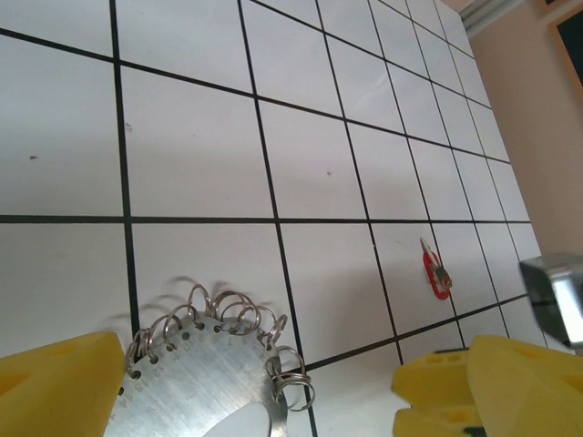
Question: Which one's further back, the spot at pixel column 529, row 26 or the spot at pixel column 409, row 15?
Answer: spot at pixel column 529, row 26

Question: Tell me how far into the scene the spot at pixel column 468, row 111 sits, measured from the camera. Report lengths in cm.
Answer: 53.8

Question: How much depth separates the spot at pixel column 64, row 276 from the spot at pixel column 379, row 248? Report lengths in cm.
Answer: 14.6

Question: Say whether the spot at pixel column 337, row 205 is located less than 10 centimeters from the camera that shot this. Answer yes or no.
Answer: no

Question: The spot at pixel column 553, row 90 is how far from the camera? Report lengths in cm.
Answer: 60.7

